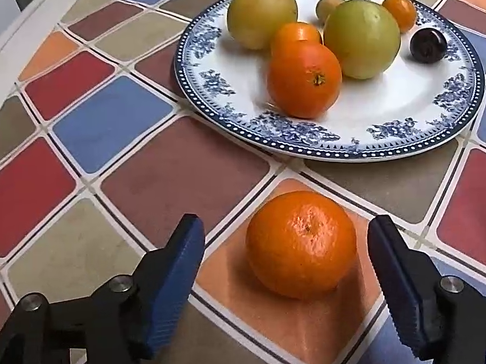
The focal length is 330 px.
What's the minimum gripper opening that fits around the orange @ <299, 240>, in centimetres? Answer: 3.9 centimetres
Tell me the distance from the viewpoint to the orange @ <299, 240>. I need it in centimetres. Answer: 10.3 centimetres
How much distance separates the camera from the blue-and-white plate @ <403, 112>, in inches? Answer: 7.1 inches
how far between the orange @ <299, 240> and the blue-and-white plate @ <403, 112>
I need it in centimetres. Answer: 11.1 centimetres
